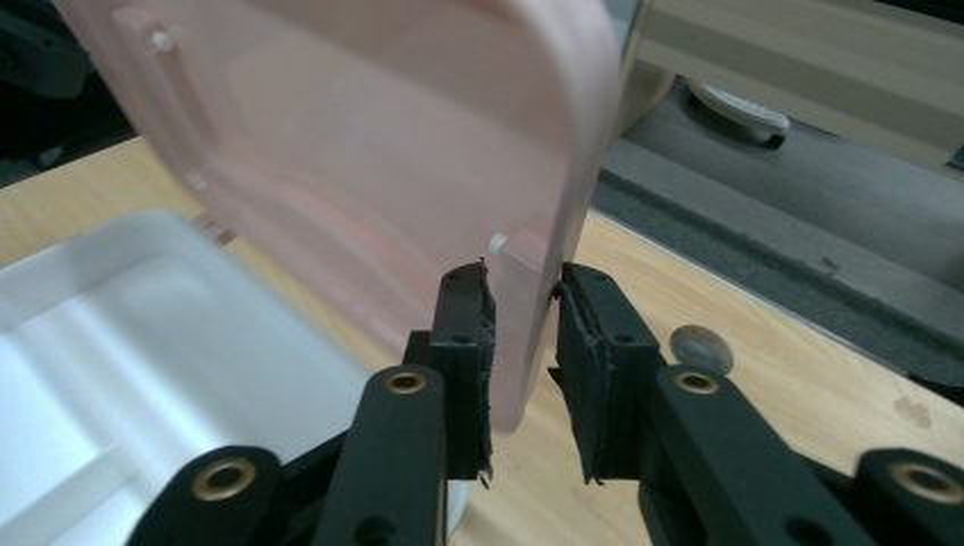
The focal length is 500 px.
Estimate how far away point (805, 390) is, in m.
0.37
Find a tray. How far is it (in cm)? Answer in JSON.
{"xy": [117, 342], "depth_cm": 32.9}
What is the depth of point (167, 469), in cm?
28.2
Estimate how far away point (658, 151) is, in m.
1.63
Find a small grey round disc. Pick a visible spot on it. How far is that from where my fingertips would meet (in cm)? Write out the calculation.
Where the fingertips would meet: pixel (520, 301), depth: about 11.2 cm
Small grey round disc: pixel (692, 346), depth: about 38.7 cm
Forward = object depth - fingertip depth = 38.7 - 11.2 = 27.5 cm
Right of the fingertips: about 15.7 cm
Down from the fingertips: about 5.2 cm
Straight-line distance = sqrt(forward^2 + right^2 + down^2) = sqrt(27.5^2 + 15.7^2 + 5.2^2) = 32.1 cm
